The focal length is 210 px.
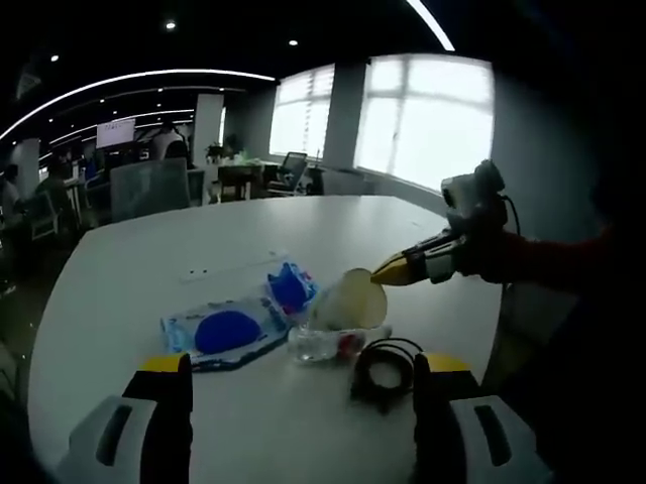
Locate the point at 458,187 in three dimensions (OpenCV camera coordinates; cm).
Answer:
(14.0, -6.7, 16.7)

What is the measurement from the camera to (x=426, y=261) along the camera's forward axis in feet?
0.603

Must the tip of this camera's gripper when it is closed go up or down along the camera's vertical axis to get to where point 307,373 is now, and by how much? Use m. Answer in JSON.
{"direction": "down", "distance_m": 0.130}

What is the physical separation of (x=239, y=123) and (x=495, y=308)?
19.171ft

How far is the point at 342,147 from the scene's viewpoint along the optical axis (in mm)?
2686

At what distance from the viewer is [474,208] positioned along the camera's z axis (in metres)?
0.156

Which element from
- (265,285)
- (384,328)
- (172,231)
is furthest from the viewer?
(172,231)

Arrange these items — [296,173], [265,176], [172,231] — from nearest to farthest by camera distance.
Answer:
[172,231] → [296,173] → [265,176]

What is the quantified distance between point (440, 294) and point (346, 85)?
3.066 meters

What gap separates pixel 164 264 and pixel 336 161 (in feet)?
9.237

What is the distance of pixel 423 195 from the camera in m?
2.017

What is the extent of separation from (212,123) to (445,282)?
17.512ft

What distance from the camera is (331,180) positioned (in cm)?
224.6

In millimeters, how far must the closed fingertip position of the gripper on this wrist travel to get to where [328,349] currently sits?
216

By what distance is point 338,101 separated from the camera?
2472 millimetres

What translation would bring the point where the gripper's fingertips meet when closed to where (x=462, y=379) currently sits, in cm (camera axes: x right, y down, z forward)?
(6.7, 0.4, -5.9)

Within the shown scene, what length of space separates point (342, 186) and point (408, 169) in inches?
30.75

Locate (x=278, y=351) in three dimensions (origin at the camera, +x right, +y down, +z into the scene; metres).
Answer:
(-0.062, 0.157, 0.323)

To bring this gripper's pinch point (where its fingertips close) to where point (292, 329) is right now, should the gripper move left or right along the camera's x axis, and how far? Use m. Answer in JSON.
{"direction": "left", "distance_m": 0.037}

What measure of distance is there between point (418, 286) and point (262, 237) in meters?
0.483

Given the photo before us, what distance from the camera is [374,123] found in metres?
2.245

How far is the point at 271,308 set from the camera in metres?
0.386

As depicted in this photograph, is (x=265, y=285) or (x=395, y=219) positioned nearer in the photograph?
(x=265, y=285)

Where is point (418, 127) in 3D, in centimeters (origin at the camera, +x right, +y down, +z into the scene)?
(111.8, -139.4, 183.1)

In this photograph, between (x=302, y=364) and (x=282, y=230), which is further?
(x=282, y=230)

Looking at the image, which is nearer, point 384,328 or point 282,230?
point 384,328

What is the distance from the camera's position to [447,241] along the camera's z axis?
19.6 centimetres
